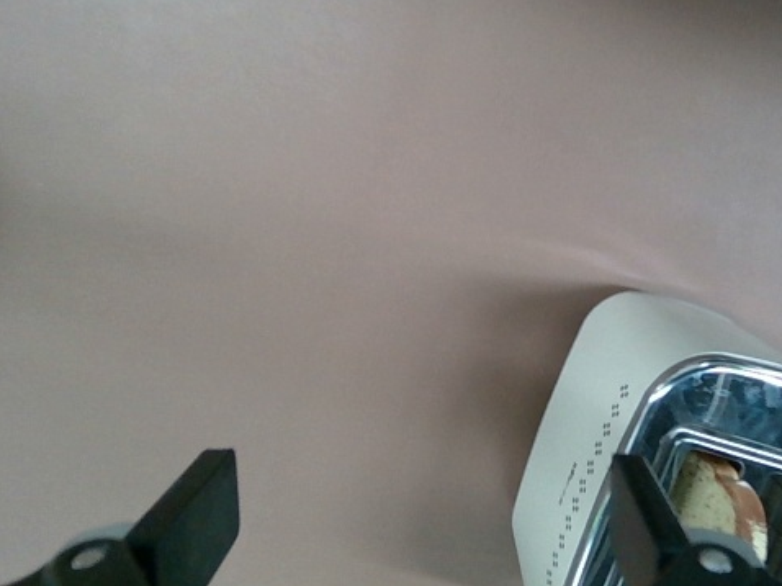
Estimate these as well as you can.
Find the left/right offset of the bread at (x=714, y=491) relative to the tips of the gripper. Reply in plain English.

Roughly 14.7 centimeters to the right.

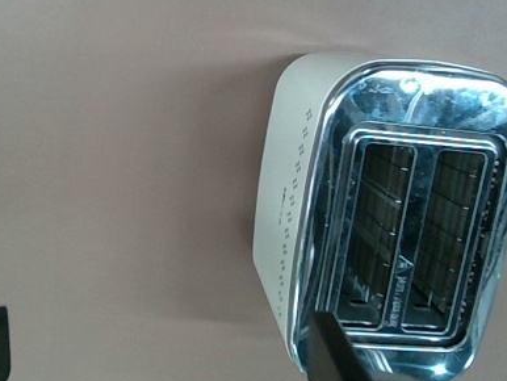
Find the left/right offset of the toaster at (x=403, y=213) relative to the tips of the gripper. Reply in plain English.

Roughly 16.4 centimeters to the right.

